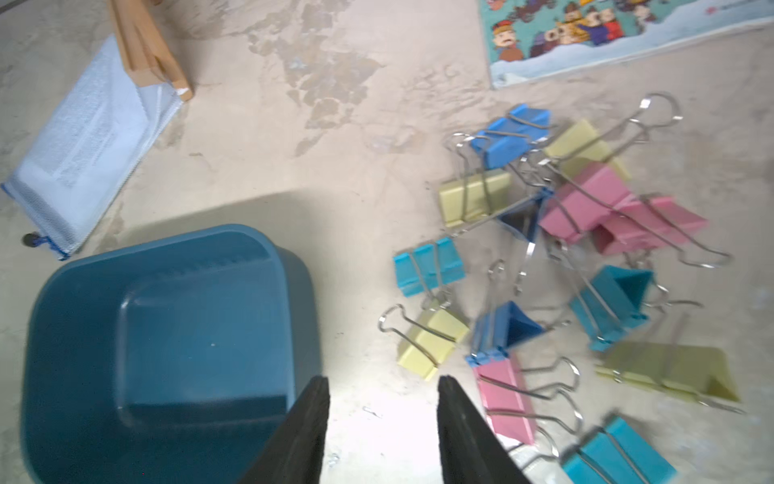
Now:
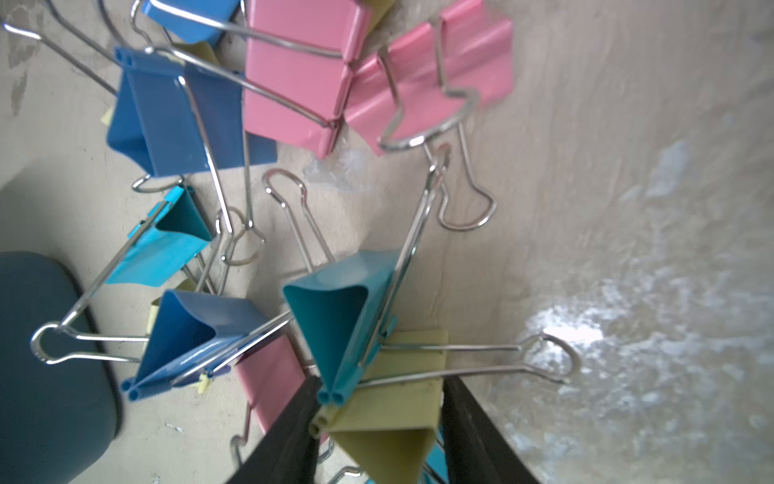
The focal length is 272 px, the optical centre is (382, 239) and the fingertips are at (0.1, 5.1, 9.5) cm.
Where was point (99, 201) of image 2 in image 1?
[358, 230]
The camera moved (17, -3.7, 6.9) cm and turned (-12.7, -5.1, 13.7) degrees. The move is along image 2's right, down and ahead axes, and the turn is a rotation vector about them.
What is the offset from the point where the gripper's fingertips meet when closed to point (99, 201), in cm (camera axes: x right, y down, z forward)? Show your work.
Match in image 1: (358, 230)
Lens distortion: small
Corrected for the turn = (358, 230) rotated by (12.7, 5.1, -13.7) degrees = (373, 172)
Shift in x = 373 - 99 = 274 px
Pixels from centre = 373 - 382 = -9 px
Depth = (focal length × move right - pixels from centre × move ahead) / shift = (272 × 17 - (-9) × 6.9) / 274 = (4624 - (-62.1)) / 274 = 4686.1 / 274 = 17.1 cm
Right of the camera ≈ -17.8 cm
Down from the camera ≈ -2.2 cm
From the fingertips = (right, down, depth) - fingertips = (-17.8, -2.2, 17.1) - (0.1, 5.1, 9.5) = (-17.9, -7.3, 7.6) cm
Between the fingers? no
